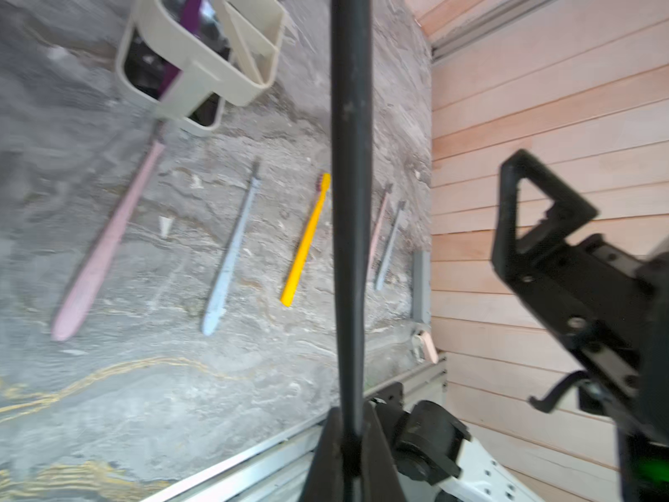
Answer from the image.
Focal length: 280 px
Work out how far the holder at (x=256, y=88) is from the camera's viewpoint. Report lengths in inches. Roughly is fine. ~8 inches
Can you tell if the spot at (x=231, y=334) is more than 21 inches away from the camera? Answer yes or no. No
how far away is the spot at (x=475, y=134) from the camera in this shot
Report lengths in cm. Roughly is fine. ~66 centimeters
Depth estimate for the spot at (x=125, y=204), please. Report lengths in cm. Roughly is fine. ~24 centimeters
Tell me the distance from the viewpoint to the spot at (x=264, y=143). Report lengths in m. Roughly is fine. ~0.34 meters
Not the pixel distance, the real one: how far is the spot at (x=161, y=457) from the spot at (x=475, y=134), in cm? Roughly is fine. ~77 centimeters
